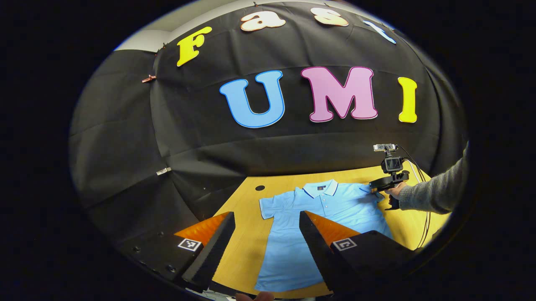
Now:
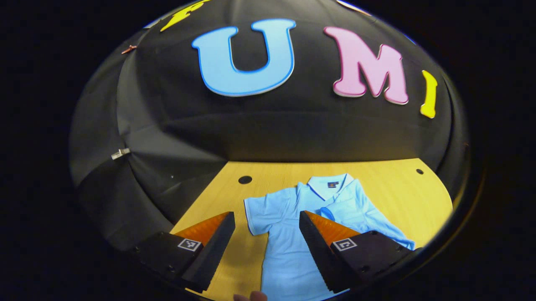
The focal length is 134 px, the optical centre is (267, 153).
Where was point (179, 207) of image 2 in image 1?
[208, 212]
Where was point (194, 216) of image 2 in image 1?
[225, 210]
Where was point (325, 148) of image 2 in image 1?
[315, 162]
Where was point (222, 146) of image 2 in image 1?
[243, 164]
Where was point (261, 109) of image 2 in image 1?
[267, 139]
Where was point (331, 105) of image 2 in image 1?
[311, 129]
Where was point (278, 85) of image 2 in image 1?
[277, 120]
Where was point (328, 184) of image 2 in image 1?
[318, 187]
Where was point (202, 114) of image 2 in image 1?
[227, 143]
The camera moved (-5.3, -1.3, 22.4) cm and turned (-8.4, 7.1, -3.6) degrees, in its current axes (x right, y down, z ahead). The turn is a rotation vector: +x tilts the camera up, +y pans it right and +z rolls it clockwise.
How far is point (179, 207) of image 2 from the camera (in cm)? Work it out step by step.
Match in image 1: (208, 212)
Lens distortion: too large to triangulate
Estimated depth ~ 53.9 cm
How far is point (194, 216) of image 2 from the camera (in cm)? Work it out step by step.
Match in image 1: (225, 210)
Lens distortion: too large to triangulate
Estimated depth ~ 31.5 cm
